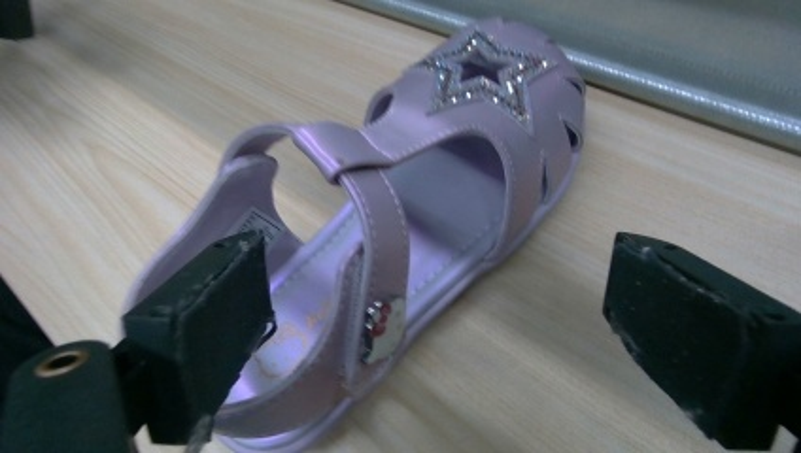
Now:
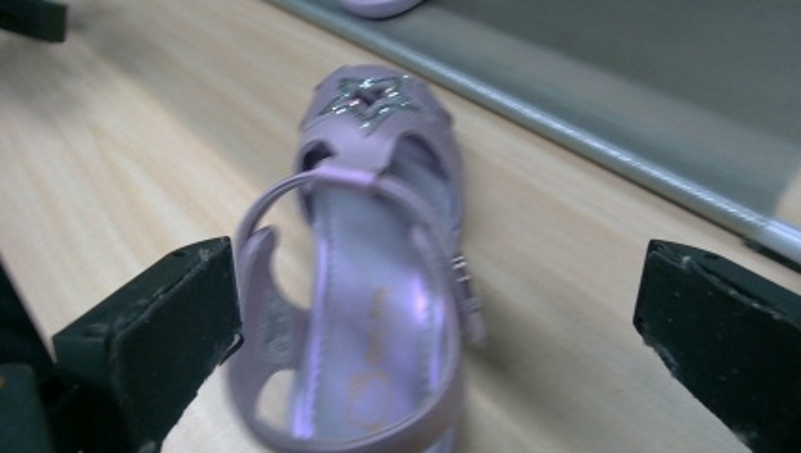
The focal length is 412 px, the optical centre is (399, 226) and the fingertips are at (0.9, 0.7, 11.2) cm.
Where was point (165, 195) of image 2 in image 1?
[181, 209]
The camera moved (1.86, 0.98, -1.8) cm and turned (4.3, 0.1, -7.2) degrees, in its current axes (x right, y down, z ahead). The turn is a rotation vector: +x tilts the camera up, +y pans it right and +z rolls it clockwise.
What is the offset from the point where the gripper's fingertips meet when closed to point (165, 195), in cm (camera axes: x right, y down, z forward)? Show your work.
Match in image 1: (181, 209)
Lens distortion: small
Corrected for the turn = (181, 209) rotated by (-4.3, -0.1, 7.2) degrees = (183, 213)
Disparity in x = 183 - 165 = 18 px
Pixels from centre = 183 - 399 = -216 px
Depth = (focal length * move right - pixels from centre * move ahead) / disparity = (412 * 1.86 - (-216) * (-1.8)) / 18 = (766.32 - 388.8) / 18 = 377.52 / 18 = 21.0 cm
Right of the camera = (x - centre x) * depth / focal length = (165 - 399) * 21.0 / 412 = -11.9 cm
Down from the camera = (y - centre y) * depth / focal length = (195 - 226) * 21.0 / 412 = -1.6 cm
From the fingertips = (right, down, depth) - fingertips = (-11.9, -1.6, 21.0) - (0.9, 0.7, 11.2) = (-12.8, -2.3, 9.8) cm
Between the fingers? no
